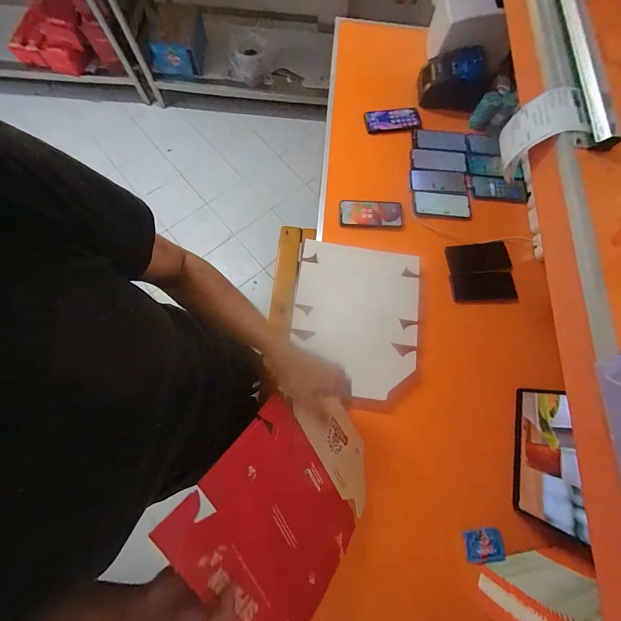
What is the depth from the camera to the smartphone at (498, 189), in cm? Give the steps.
Edge pixels: (469, 187), (527, 192)
Actual size across the view ≈ 16.9 cm
Size in the image = √((527 − 469)² + (192 − 187)²) = 58 px
Focal length ≈ 270 px
Depth = focal length × actual size ÷ size in the image = 270 × 16.9 ÷ 58 = 78.7 cm
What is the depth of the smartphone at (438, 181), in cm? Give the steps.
Edge pixels: (410, 180), (466, 184)
Actual size across the view ≈ 16.4 cm
Size in the image = √((466 − 410)² + (184 − 180)²) = 56 px
Depth = focal length × actual size ÷ size in the image = 270 × 16.4 ÷ 56 = 79.1 cm
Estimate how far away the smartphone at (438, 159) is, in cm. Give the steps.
Edge pixels: (410, 159), (466, 162)
Actual size across the view ≈ 16.4 cm
Size in the image = √((466 − 410)² + (162 − 159)²) = 56 px
Depth = focal length × actual size ÷ size in the image = 270 × 16.4 ÷ 56 = 79.1 cm
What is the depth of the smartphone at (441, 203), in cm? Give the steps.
Edge pixels: (412, 203), (470, 207)
Actual size across the view ≈ 16.1 cm
Size in the image = √((470 − 412)² + (207 − 203)²) = 58 px
Depth = focal length × actual size ÷ size in the image = 270 × 16.1 ÷ 58 = 74.9 cm
